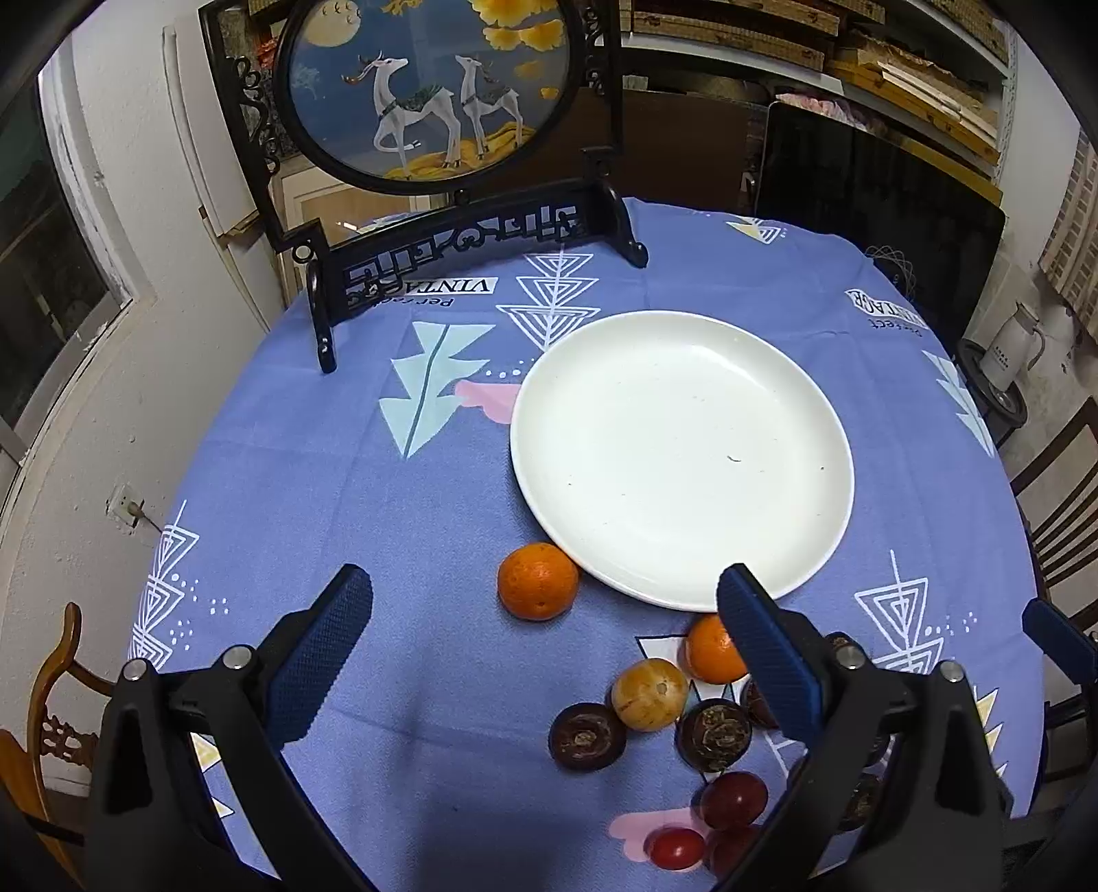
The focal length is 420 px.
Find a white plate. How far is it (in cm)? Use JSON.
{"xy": [672, 447], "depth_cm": 30.2}
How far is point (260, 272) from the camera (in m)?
1.135
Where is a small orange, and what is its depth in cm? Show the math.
Pixel: (539, 577)
Edge pixels: (497, 581), (578, 581)
Apparent span = 578 - 497 = 81 px
Actual span ≈ 4.4 cm
Distance from the camera = focal length * actual span / apparent span = 420 * 4.4 / 81 = 22.8 cm
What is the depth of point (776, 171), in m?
0.816
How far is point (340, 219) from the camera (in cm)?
106.4
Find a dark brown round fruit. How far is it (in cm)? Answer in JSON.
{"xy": [585, 735], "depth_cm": 18.5}
